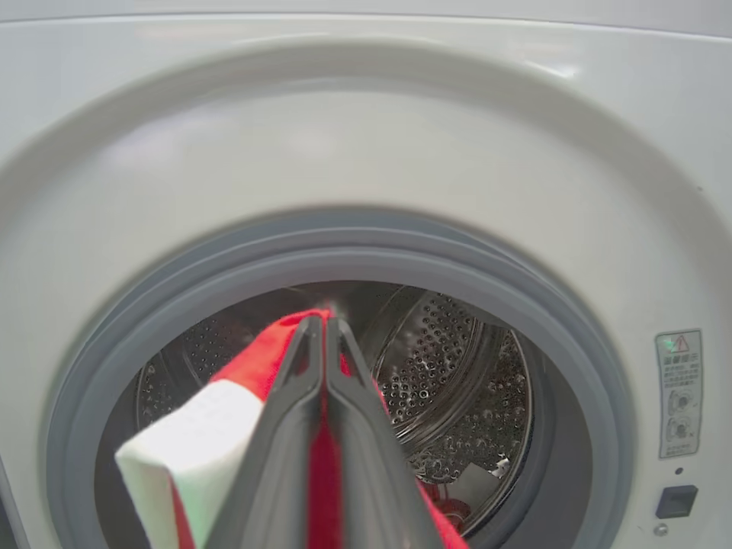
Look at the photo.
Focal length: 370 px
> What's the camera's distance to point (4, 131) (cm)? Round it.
~15 centimeters
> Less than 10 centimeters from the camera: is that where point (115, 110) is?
no
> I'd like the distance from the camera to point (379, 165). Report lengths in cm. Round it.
~18 centimeters
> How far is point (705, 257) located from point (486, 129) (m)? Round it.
~0.13 meters
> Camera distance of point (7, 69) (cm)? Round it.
~15 centimeters
